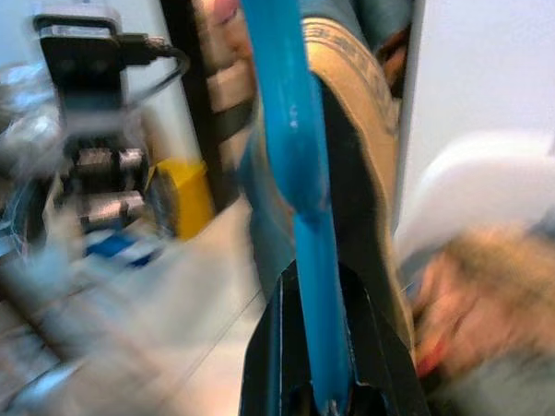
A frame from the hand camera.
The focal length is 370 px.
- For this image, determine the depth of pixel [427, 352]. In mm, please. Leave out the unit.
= 442
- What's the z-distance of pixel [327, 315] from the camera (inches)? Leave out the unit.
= 2.5
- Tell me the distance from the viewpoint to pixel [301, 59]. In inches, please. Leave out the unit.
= 2.4
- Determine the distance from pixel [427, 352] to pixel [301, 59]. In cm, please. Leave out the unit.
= 46.3
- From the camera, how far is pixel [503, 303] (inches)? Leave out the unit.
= 17.1
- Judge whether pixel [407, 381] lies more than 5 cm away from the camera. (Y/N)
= Y
